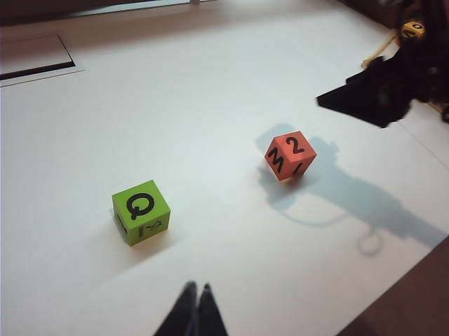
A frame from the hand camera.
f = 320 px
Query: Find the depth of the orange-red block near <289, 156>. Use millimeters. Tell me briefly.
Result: The distance between the lens and the orange-red block near <289, 156> is 473 mm.
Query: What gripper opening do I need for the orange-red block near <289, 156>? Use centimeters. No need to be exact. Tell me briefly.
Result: The orange-red block near <289, 156> measures 7 cm across.
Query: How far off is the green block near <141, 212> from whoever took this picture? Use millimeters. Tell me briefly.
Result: The camera is separated from the green block near <141, 212> by 372 mm.
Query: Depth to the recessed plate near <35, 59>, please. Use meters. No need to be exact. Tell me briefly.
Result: The range from the camera to the recessed plate near <35, 59> is 0.55 m.
